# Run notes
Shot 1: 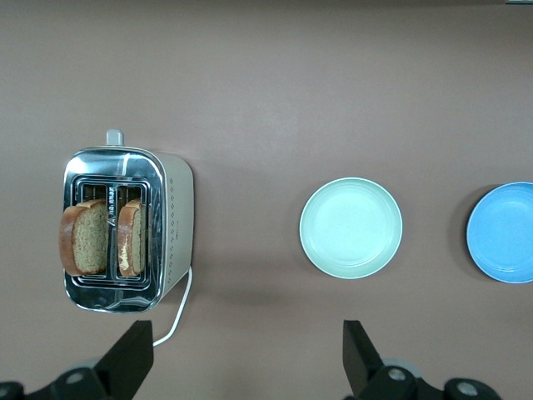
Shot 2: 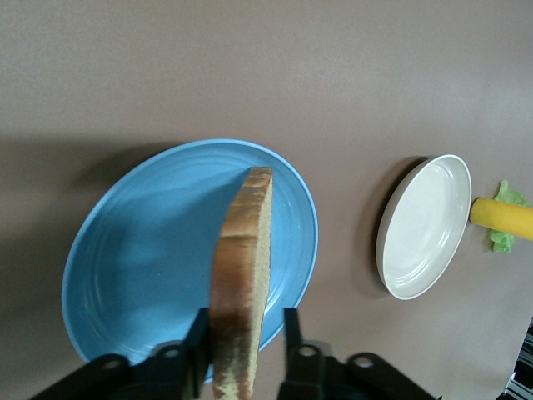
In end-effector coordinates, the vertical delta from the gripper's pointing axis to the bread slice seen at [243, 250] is 1.9 in up.
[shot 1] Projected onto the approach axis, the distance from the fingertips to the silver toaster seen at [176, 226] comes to 14.2 in.
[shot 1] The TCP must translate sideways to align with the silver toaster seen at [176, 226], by 5.6 in to the left.
